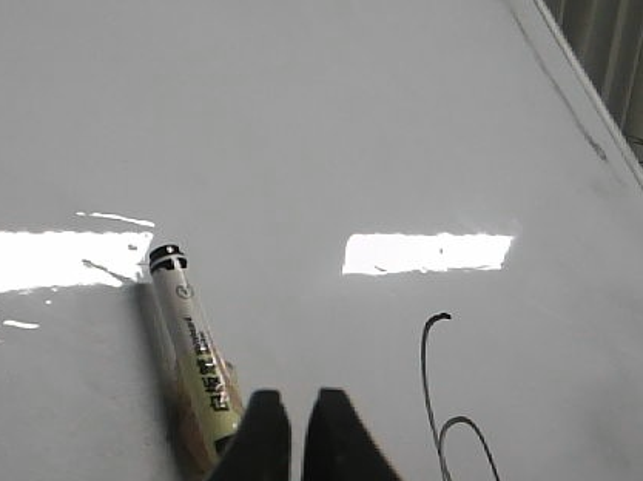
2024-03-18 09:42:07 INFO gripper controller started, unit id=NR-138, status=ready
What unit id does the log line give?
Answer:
NR-138
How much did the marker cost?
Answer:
The photo can't show that.
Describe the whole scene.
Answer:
A glossy, pale whiteboard fills most of the view, with bright light reflections across it and a dark handwritten line at the lower right. A marker with a printed label is at the lower left, and two dark gripper tips reach in from the bottom edge. A ridged surface shows past the board's edge at the top right.
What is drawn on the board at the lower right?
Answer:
A thin, dark curved line that looks like a handwritten letter h or a loop.
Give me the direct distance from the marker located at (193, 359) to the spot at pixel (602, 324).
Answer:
Roughly 321 mm.
